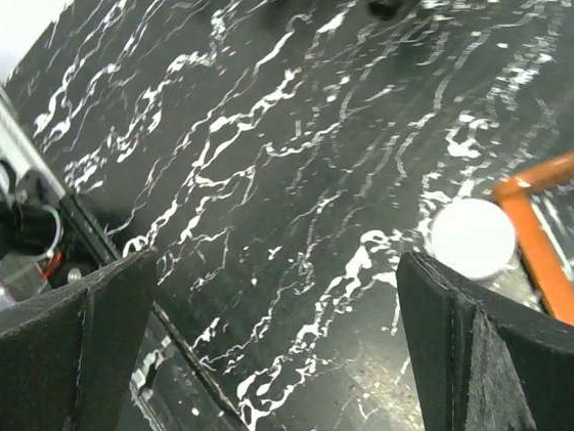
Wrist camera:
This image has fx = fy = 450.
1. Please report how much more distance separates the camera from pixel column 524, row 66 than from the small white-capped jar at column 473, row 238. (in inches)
2.3
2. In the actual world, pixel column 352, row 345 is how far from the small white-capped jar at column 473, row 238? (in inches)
5.6
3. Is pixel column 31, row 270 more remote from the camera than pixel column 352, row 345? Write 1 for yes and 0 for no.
1
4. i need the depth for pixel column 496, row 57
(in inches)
15.2
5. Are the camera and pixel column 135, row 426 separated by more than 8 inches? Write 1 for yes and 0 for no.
1
